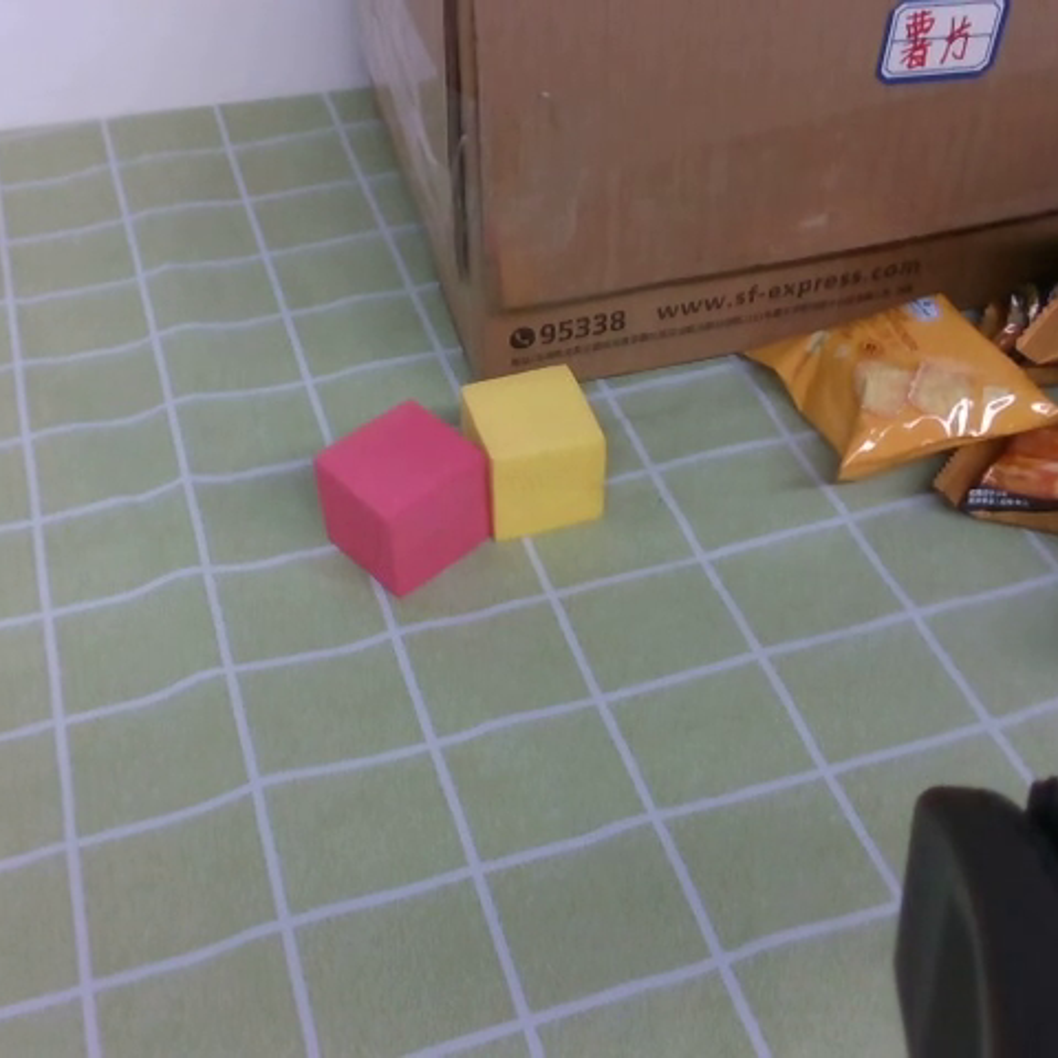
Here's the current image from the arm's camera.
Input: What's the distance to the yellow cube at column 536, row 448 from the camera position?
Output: 39.9 cm
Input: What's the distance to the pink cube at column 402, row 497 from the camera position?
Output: 38.6 cm
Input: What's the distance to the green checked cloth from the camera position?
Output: 39.3 cm
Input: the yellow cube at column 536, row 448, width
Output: 3.7 cm
